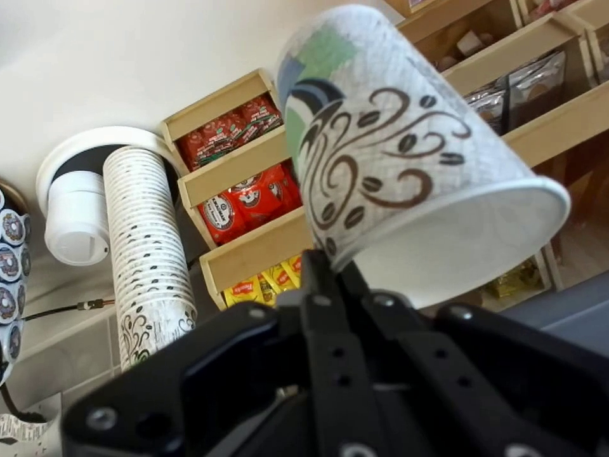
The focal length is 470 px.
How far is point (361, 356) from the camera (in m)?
0.096
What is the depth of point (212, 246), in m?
0.581
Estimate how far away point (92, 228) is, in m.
0.618
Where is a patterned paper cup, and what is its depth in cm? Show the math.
Position in the image: (388, 146)
Edges: (318, 246), (460, 97)
Size in the image = √((460 - 318)² + (246 - 97)²) = 206 px
Actual size ≈ 6.6 cm
Distance = focal length · actual size / size in the image = 470 · 6.6 / 206 = 15.1 cm
